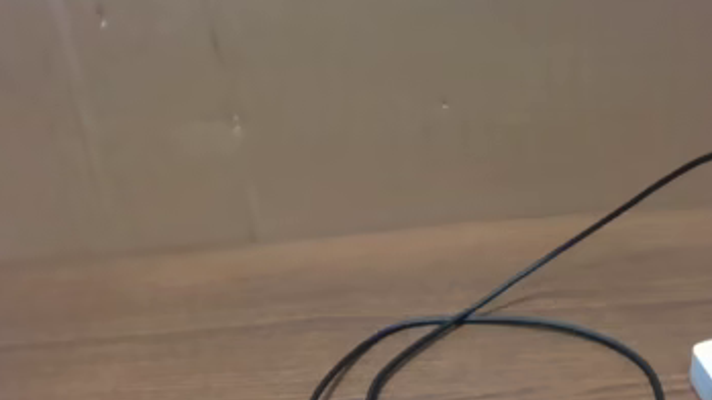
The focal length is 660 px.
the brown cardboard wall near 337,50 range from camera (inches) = 24
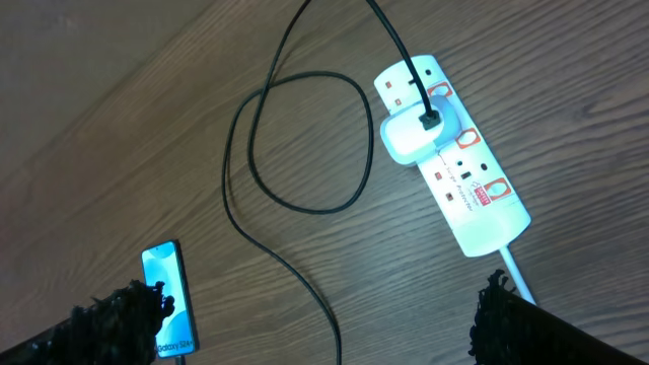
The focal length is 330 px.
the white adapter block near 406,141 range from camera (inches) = 12
